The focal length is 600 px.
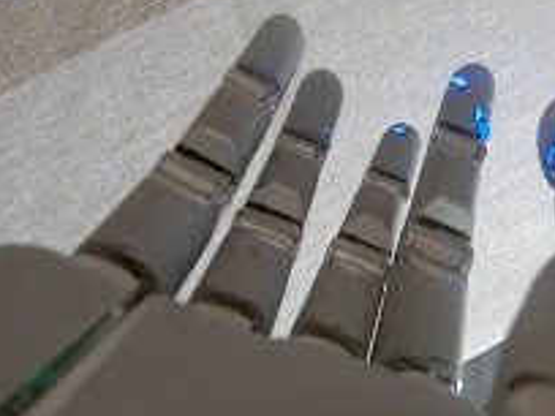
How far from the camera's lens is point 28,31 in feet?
1.337

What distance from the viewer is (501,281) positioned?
2.177ft

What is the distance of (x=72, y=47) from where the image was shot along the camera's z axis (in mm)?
419

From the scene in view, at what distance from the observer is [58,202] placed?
1.528 ft

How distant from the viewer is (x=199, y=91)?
458 mm

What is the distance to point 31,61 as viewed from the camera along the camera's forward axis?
16.38 inches

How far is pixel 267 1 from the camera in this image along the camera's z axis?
443 mm

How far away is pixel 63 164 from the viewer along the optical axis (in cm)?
45.4

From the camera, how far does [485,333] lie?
694mm
